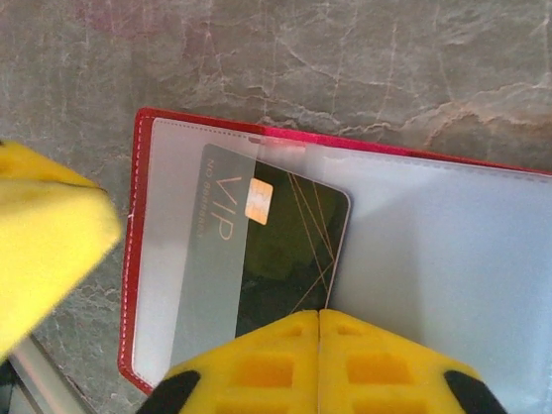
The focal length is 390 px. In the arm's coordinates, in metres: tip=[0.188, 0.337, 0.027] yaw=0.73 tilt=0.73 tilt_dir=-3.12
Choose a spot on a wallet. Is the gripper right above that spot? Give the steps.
Wallet: pixel (494, 265)
Going straight down, the gripper lands at: (345, 316)
Offset right in the picture ≈ 0.037 m
Offset up in the picture ≈ 0.019 m
Picture right, in the arm's axes = (cos(yaw), sin(yaw)) = (cos(0.73), sin(0.73)) = (0.745, 0.667)
Picture up, in the arm's axes = (-sin(yaw), cos(yaw)) = (-0.667, 0.745)
Move = offset right · picture right + offset up · picture up = 0.037 · (0.745, 0.667) + 0.019 · (-0.667, 0.745) = (0.015, 0.039) m
New position = tip + move = (0.188, 0.337) + (0.015, 0.039) = (0.203, 0.376) m
Length of the move = √(0.015² + 0.039²) = 0.042 m
Lined up (within 0.02 m)? 0.042 ≥ 0.02, so no
